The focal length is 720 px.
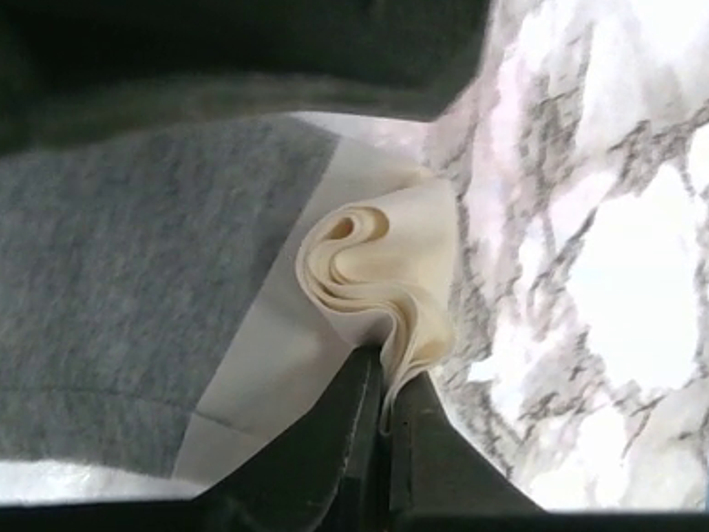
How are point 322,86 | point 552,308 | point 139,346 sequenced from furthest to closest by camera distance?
1. point 552,308
2. point 139,346
3. point 322,86

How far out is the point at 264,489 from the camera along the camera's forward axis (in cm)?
8.0

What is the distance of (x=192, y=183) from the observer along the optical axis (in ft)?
0.480

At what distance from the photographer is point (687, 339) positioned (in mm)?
183

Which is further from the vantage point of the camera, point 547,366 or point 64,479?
point 547,366

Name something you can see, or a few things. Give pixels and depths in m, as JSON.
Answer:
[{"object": "cream waistband", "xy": [373, 262], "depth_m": 0.141}]

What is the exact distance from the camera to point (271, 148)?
0.489 ft

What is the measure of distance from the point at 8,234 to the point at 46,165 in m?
0.015

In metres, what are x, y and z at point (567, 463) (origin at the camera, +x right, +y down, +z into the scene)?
(0.055, 0.051, 0.178)

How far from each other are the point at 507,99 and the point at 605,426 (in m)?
0.087

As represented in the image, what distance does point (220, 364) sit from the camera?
153 mm

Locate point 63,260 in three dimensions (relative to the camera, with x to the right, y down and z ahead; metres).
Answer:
(-0.056, -0.001, 0.143)

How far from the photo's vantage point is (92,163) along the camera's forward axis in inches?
5.56

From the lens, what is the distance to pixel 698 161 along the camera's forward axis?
178mm

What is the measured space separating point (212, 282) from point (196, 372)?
1.9cm

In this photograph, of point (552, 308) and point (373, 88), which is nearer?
point (373, 88)

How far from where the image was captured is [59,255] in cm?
14.3
